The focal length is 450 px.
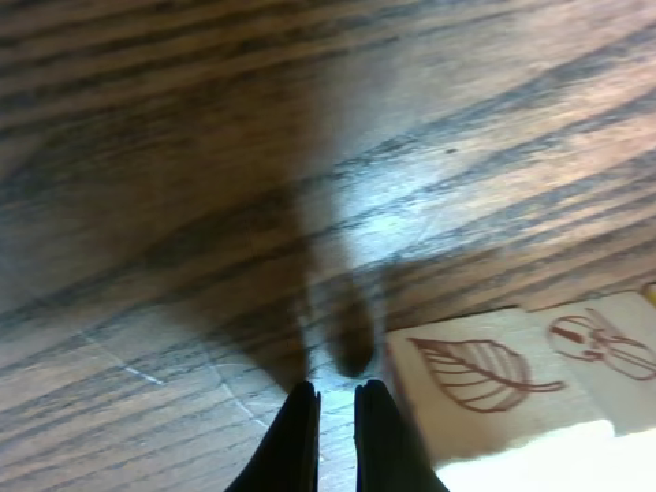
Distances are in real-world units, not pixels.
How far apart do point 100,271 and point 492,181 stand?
67 mm

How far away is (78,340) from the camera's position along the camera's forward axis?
0.079m

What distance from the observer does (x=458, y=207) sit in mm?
77

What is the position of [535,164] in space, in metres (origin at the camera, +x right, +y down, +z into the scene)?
(0.035, -0.014, 0.074)

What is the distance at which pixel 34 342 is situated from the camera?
3.06 inches

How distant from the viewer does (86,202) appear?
0.213ft

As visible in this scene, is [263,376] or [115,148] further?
[263,376]

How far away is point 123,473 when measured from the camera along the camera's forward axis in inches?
4.11

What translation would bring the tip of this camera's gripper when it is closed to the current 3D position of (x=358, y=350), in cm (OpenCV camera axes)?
(0.6, -1.2, -0.1)

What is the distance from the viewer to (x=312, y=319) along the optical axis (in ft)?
0.282

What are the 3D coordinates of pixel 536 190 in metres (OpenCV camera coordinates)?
(0.037, -0.010, 0.078)

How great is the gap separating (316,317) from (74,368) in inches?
1.82

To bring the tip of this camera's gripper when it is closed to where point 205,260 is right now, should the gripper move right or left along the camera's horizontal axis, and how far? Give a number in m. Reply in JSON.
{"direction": "left", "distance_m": 0.020}

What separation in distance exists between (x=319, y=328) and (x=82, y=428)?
5.5 centimetres

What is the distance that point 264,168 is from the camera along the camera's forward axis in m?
0.067

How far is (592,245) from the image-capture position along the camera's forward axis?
0.287 feet

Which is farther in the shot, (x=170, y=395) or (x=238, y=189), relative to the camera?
(x=170, y=395)

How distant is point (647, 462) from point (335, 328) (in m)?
0.060

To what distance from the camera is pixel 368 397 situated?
0.272 feet

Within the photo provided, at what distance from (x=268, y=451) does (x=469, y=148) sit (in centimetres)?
5.5

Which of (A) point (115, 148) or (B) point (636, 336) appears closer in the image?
(A) point (115, 148)

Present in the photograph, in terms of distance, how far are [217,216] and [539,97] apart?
53mm

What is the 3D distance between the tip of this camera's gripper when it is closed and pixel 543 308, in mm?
51

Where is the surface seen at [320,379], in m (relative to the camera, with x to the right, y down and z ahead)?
(-0.002, 0.029, 0.097)
